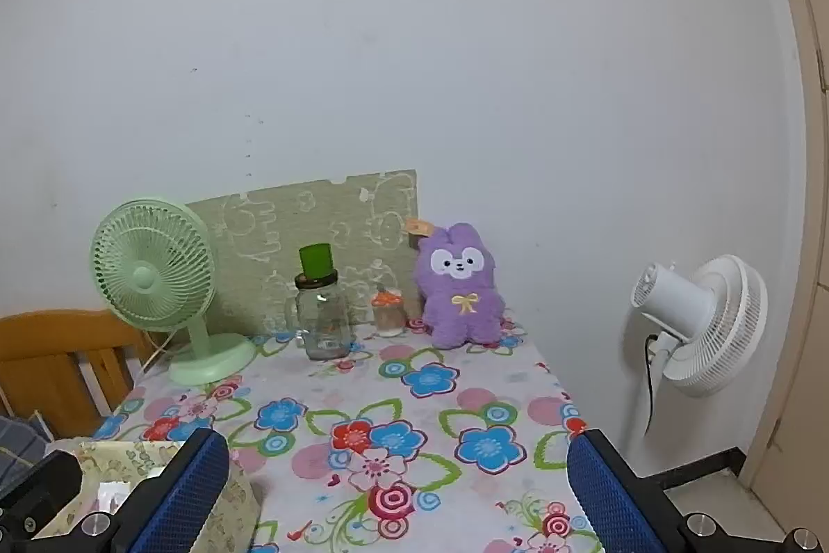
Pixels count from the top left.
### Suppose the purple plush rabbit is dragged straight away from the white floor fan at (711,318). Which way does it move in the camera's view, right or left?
left

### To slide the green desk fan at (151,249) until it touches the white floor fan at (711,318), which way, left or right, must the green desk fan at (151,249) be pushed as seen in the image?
right

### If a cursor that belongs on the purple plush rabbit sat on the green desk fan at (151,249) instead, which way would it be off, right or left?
left

